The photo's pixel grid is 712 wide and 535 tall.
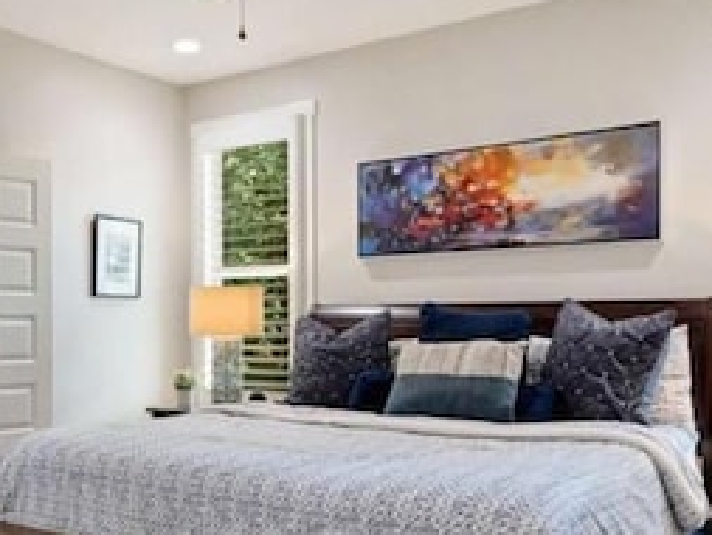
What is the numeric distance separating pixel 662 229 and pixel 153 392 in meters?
3.13

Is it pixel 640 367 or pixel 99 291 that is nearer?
pixel 640 367

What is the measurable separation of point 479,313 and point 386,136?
128 cm

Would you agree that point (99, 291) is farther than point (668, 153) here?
Yes

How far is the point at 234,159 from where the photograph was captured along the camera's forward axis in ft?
18.2

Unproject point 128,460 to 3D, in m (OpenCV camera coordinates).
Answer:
(-0.73, 0.61, 2.57)

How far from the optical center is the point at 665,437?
3.12 meters

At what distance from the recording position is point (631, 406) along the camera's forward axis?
3.44 metres

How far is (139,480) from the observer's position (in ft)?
8.20

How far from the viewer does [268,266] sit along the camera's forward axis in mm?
5305

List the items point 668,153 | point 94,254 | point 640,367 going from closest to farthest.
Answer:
point 640,367, point 668,153, point 94,254

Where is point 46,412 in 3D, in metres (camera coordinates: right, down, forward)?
(-1.76, 0.82, 4.54)

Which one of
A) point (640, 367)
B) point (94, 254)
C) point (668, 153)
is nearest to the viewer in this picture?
point (640, 367)

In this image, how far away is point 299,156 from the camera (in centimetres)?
516

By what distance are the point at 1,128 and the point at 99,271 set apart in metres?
1.02

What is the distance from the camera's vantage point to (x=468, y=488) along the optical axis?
211cm

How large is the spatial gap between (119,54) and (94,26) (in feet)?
1.64

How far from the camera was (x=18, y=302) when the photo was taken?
4.40 meters

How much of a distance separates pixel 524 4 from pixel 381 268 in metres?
1.54

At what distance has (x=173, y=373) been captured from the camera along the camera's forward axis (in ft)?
18.0

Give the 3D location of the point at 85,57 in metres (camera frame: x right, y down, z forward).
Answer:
(-1.63, -1.25, 4.94)

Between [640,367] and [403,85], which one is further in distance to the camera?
[403,85]

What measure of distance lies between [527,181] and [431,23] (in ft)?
3.35
